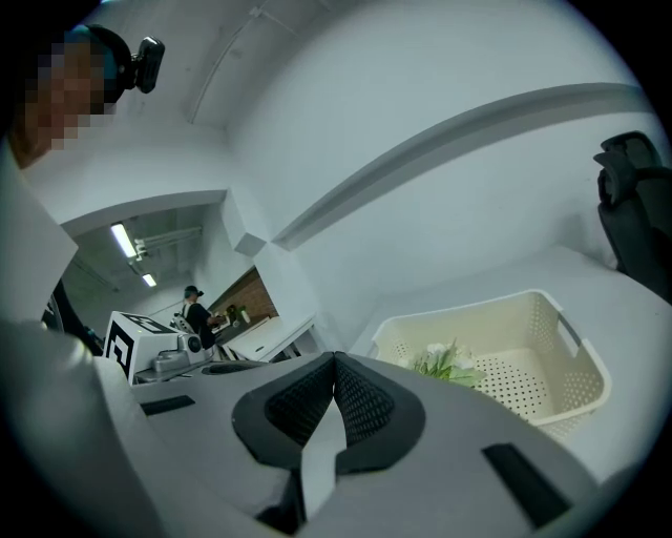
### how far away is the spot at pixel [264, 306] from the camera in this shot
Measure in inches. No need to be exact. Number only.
85

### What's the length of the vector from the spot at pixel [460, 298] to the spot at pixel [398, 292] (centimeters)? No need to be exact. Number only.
52

